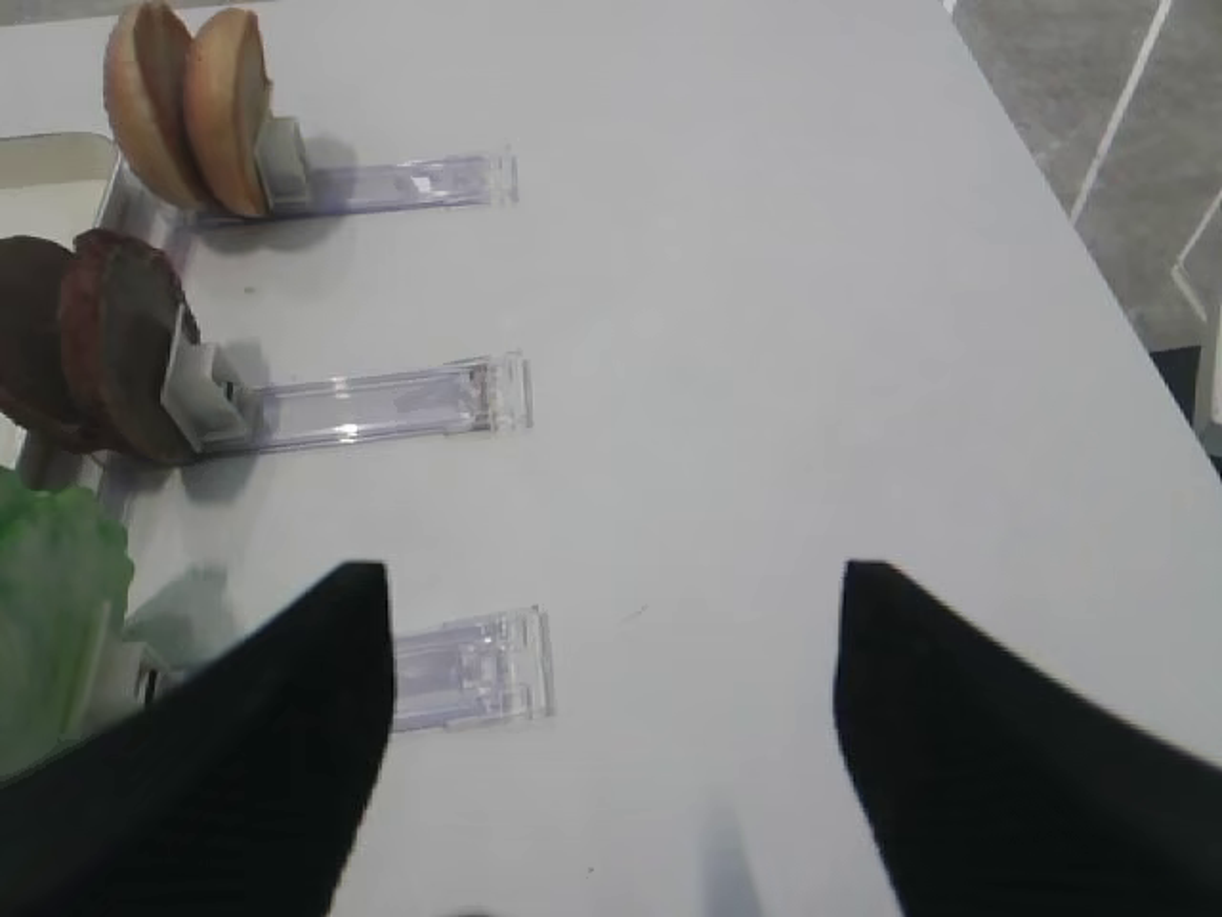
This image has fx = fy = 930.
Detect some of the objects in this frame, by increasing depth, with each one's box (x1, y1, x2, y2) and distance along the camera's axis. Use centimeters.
1. green toy lettuce: [0, 468, 134, 778], 29.1 cm
2. clear plastic rail: [393, 608, 554, 732], 33.8 cm
3. toy burger bun: [103, 0, 210, 210], 41.1 cm
4. clear plastic rail: [200, 352, 533, 457], 41.4 cm
5. toy burger bun: [183, 8, 271, 216], 41.8 cm
6. clear plastic rail: [193, 149, 517, 229], 48.1 cm
7. white tray: [0, 132, 118, 468], 50.5 cm

